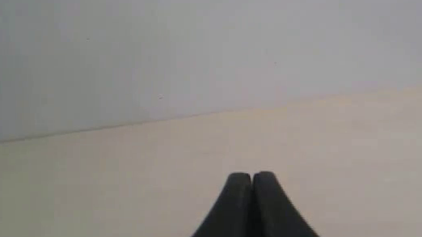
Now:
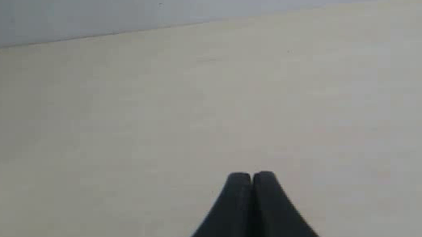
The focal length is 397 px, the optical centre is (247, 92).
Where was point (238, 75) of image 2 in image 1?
[235, 168]
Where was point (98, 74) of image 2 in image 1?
[98, 167]
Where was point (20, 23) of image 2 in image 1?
[26, 116]
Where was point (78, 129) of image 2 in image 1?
[76, 226]
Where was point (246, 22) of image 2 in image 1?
[243, 113]
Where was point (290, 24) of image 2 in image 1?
[285, 116]
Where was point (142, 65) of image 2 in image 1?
[142, 157]
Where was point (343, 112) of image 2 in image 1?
[339, 208]
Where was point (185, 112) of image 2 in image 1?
[184, 207]
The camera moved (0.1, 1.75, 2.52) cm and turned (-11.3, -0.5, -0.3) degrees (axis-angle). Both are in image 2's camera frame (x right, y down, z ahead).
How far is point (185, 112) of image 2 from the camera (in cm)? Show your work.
In image 1: (184, 207)
Lens distortion: small
With the camera's turn undone = (184, 207) rotated by (11.3, 0.5, 0.3) degrees = (189, 125)
Parallax in y = 125 − 112 = 13 px
Pixels from centre = 125 − 92 = 33 px
Depth = (focal length × move down − pixels from centre × move ahead) / parallax = (397 × 1.75 − 33 × 2.52) / 13 = (694.75 − 83.16) / 13 = 611.59 / 13 = 47.0 cm
